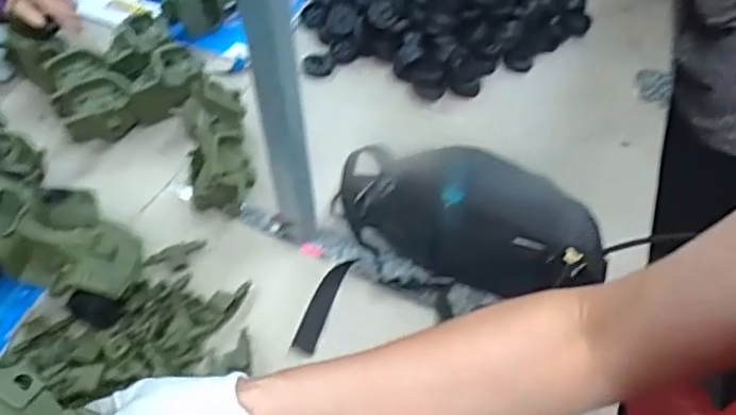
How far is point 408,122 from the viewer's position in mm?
822

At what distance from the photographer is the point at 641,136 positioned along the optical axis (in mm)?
807

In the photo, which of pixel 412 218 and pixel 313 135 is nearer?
pixel 412 218

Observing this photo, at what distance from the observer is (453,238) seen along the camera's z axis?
64.9 centimetres

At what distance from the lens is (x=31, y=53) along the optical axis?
79.2 centimetres

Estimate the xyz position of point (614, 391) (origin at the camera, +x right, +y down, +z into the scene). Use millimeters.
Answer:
(144, 107, 363)

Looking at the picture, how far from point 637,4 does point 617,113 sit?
0.856ft

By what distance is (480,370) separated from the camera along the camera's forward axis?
367mm

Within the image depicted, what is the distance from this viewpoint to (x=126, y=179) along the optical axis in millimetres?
793

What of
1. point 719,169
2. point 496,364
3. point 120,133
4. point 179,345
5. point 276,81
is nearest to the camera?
point 496,364

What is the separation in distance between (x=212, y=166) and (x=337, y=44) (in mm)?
320

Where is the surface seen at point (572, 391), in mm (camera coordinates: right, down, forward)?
(120, 108, 364)

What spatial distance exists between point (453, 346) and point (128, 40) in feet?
2.140

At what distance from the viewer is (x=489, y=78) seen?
0.863 metres

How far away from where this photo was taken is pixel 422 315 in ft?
2.154

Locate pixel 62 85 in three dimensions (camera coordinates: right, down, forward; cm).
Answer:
(-38.0, -15.1, 77.2)

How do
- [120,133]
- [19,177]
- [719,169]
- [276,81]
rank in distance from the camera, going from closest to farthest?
[276,81], [19,177], [120,133], [719,169]

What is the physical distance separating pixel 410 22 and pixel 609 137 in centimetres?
31.2

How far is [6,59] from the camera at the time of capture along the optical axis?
0.833 meters

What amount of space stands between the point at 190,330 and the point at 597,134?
21.80 inches

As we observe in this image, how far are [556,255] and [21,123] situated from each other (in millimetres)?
686

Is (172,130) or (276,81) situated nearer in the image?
(276,81)

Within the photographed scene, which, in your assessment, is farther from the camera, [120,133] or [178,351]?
[120,133]
